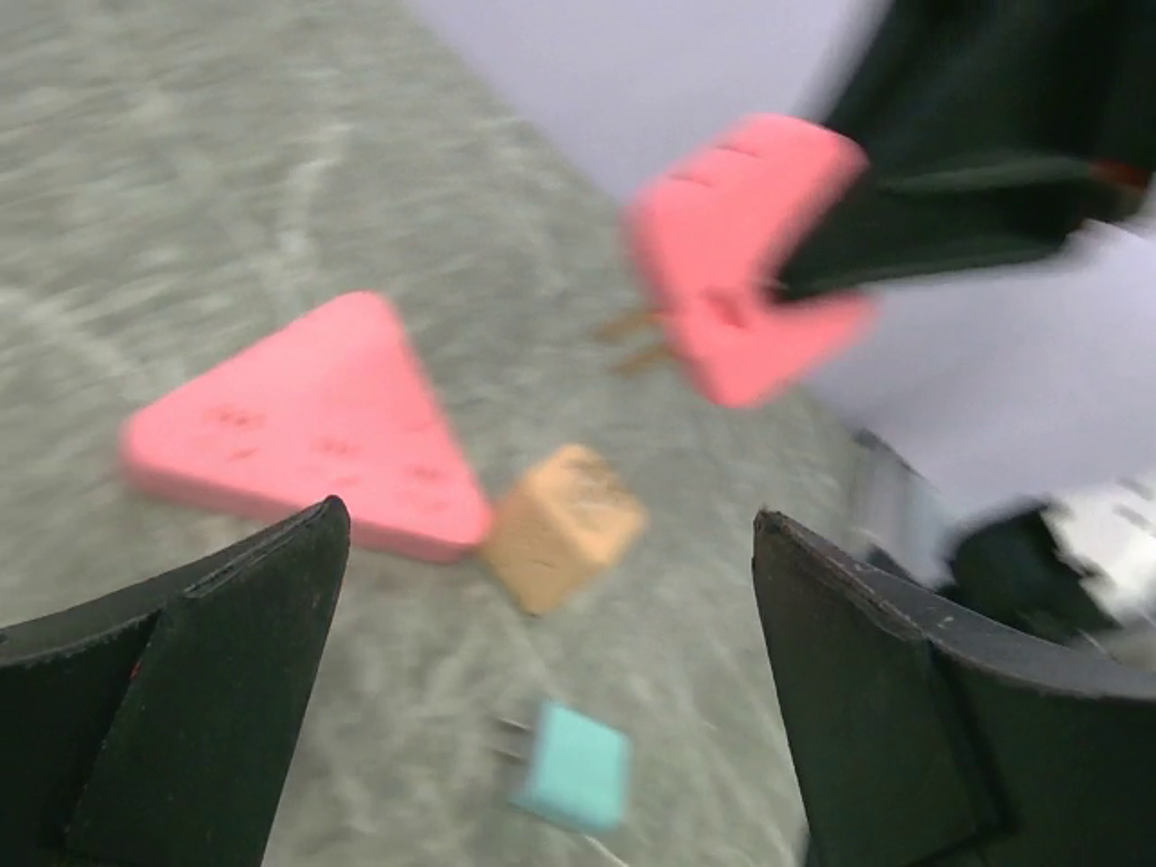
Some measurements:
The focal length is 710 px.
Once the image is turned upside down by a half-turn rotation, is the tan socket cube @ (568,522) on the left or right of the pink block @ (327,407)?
left
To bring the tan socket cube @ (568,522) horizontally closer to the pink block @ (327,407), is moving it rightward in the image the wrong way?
yes
